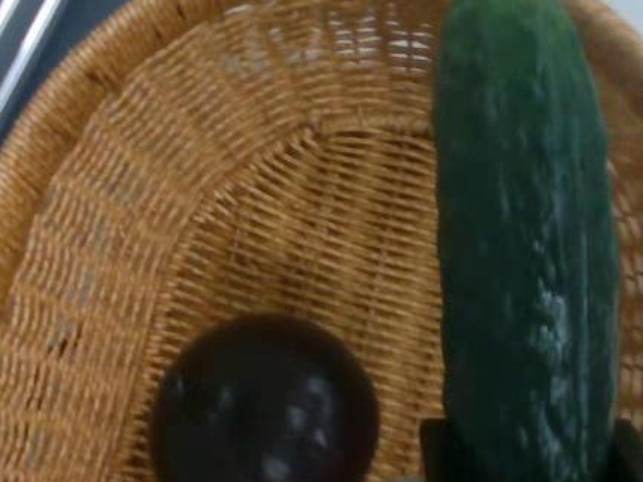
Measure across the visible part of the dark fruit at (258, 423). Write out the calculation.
True size ≈ 7.9 cm
Edge pixels: (155, 475), (363, 371)
Size in pixels = √((363 − 155)² + (475 − 371)²) = 233 px
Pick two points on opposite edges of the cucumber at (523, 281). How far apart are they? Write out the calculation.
True size ≈ 3.2 cm
Edge pixels: (443, 285), (620, 278)
Size in pixels = √((620 − 443)² + (285 − 278)²) = 177 px
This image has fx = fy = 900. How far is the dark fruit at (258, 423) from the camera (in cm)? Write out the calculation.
Distance = focal length × true size / size in pixels = 900 × 7.9 / 233 = 30.5 cm
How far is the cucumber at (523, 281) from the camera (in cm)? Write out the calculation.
Distance = focal length × true size / size in pixels = 900 × 3.2 / 177 = 16.3 cm
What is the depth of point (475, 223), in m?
0.155
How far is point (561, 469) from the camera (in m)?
0.154
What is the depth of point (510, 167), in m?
0.152
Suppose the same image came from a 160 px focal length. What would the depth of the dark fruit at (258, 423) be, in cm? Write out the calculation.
Distance = focal length × true size / size in pixels = 160 × 7.9 / 233 = 5.4 cm
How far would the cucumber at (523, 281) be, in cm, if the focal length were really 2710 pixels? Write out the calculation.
Distance = focal length × true size / size in pixels = 2710 × 3.2 / 177 = 49.0 cm
